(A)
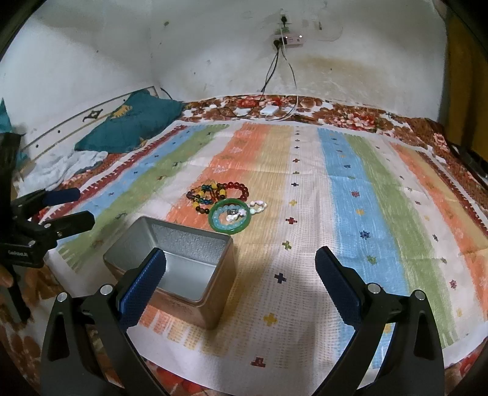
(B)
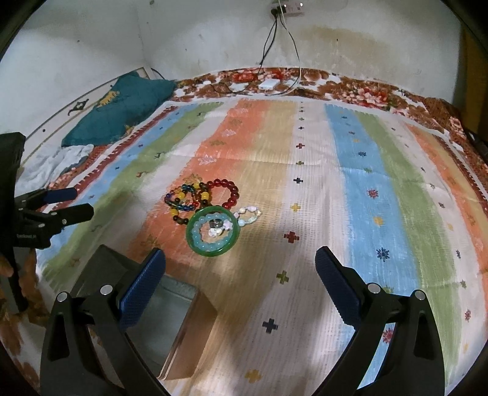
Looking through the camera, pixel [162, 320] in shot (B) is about 11.3 centimeters away.
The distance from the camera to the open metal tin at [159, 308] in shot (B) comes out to 12.2 centimeters.
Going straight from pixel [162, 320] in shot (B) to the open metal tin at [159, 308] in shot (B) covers 1.2 centimeters.
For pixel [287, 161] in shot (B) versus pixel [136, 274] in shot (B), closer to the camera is pixel [136, 274] in shot (B).
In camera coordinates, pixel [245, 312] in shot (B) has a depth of 17.2 centimeters.
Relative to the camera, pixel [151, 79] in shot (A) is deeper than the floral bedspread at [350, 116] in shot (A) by 27.4 centimeters.
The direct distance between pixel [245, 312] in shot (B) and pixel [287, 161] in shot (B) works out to 27.9 centimeters.
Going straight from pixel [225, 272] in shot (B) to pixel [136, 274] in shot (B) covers 14.9 centimeters.
